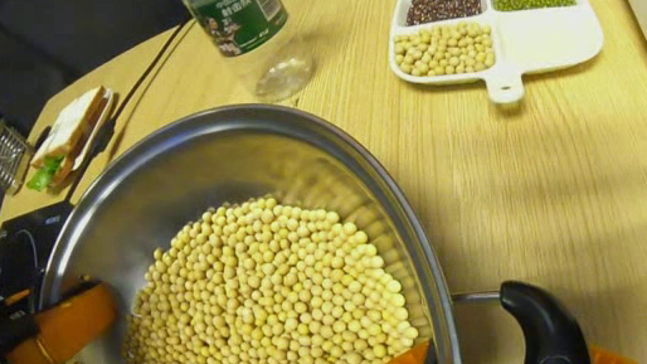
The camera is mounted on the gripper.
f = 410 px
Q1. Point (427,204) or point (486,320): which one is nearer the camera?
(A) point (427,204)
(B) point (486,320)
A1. B

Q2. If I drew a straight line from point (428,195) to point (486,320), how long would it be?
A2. 3 inches

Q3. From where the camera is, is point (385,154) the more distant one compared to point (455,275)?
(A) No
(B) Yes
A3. B

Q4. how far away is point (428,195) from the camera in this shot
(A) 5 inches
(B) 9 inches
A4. B

